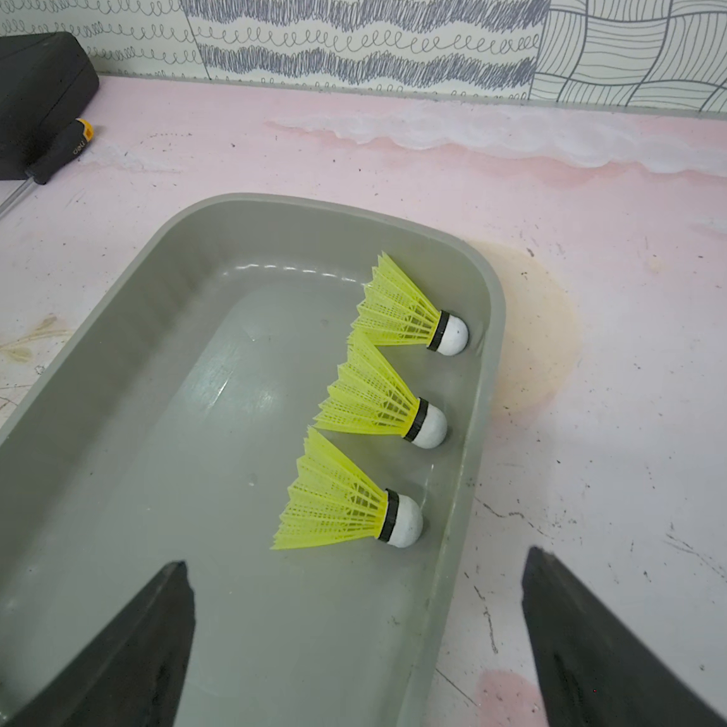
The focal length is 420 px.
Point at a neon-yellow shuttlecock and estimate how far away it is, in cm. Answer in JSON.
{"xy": [370, 404], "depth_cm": 24.9}
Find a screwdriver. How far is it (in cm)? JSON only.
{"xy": [76, 135], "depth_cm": 47.7}
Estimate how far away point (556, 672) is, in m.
0.082
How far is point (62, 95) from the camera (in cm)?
49.9
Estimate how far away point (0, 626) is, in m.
0.245
